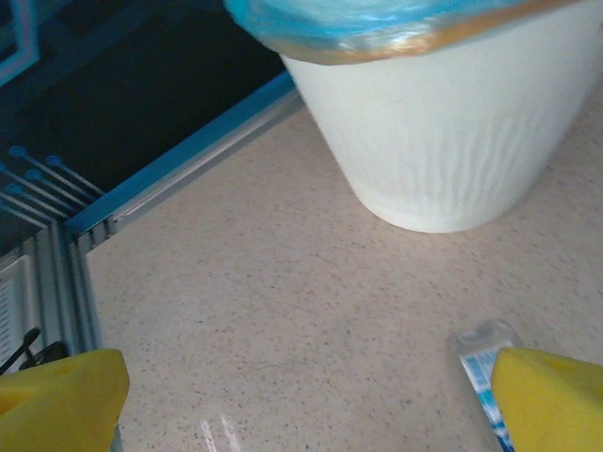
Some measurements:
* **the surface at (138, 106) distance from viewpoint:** 53.2 centimetres
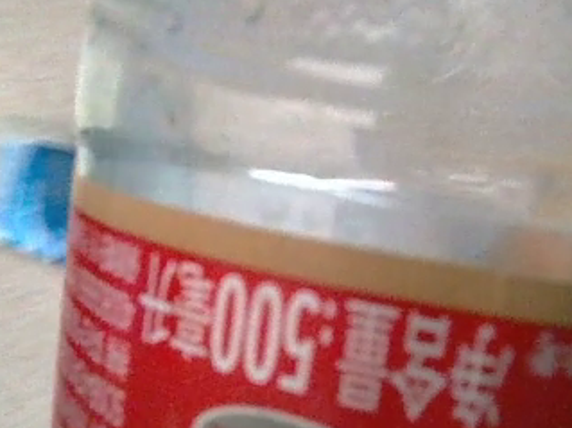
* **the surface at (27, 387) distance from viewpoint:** 33.3 centimetres
